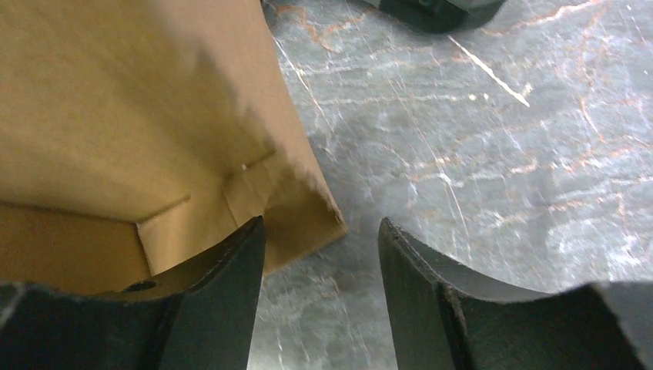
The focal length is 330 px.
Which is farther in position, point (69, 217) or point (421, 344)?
point (69, 217)

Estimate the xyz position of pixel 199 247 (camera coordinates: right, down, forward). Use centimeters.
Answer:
(-5.7, 2.8, 15.1)

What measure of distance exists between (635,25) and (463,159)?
0.386ft

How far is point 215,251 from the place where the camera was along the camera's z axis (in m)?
0.102

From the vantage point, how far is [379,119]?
16.7 cm

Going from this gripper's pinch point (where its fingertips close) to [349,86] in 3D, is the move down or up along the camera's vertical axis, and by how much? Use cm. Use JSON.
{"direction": "up", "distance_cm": 6.8}

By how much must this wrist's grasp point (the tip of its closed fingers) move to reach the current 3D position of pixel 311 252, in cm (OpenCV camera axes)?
(-0.5, 1.4, 0.7)

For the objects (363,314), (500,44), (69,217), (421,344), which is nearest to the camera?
(421,344)

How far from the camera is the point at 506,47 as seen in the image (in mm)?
173

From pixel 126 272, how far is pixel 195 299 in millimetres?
84

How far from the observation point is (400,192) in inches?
6.31

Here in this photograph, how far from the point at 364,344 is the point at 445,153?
0.320 ft

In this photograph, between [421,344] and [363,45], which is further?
[363,45]

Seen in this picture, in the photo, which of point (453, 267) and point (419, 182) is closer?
point (453, 267)

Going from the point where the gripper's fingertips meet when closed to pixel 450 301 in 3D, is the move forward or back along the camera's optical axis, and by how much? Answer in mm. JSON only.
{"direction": "back", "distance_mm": 84}

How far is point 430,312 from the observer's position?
77 millimetres

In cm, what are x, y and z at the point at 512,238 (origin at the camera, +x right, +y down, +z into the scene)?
(8.8, 2.4, 15.5)

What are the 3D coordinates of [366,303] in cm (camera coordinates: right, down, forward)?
(1.9, 5.3, 15.1)

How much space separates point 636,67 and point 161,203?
24.1cm

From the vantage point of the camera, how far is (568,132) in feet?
0.535

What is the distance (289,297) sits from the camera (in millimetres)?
153

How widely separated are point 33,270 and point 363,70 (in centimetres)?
15.5

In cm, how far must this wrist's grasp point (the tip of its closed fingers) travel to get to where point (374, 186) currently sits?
3.3

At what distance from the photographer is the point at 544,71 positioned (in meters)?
0.170

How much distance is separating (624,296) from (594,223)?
6.12 inches

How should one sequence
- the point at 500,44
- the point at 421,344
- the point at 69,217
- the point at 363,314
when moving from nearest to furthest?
the point at 421,344 < the point at 69,217 < the point at 363,314 < the point at 500,44

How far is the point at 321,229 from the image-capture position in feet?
0.510
